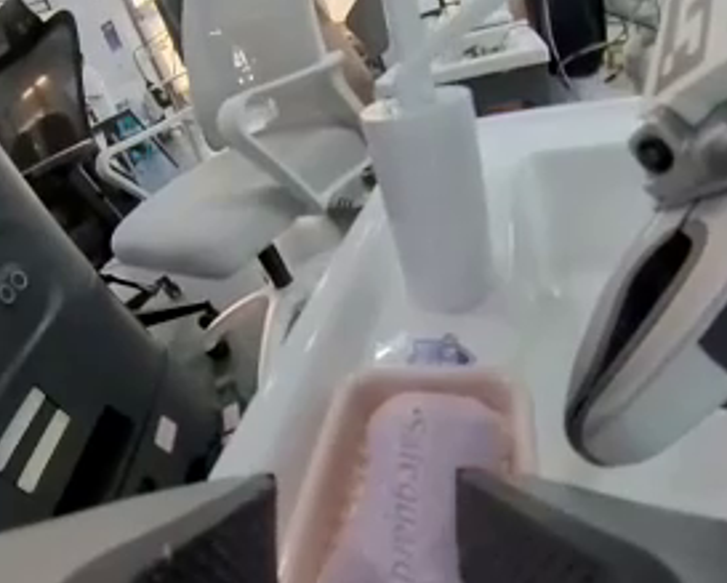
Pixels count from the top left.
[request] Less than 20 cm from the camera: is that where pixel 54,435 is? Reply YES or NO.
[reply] NO.
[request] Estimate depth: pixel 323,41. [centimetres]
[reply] Approximately 65.1 cm.
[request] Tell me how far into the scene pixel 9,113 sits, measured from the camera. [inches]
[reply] Roughly 35.0 in from the viewpoint.
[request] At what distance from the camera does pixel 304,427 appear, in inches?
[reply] About 6.6 in from the camera.
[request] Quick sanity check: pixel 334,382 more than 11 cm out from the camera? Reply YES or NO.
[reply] YES.
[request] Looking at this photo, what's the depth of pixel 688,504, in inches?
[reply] 8.7 in.
